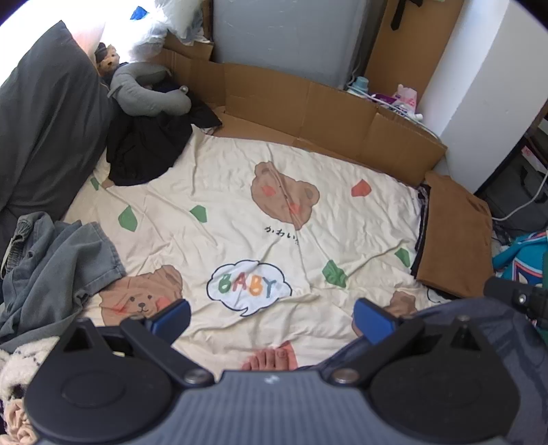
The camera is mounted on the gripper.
cream bear-print sheet in frame:
True
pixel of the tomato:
Not in frame
the point at column 232, row 98/the folded brown garment closer to camera:
folded brown garment
measured depth of the dark crumpled garment @ column 147, row 147 (centimeters):
60.9
grey neck pillow visible:
True
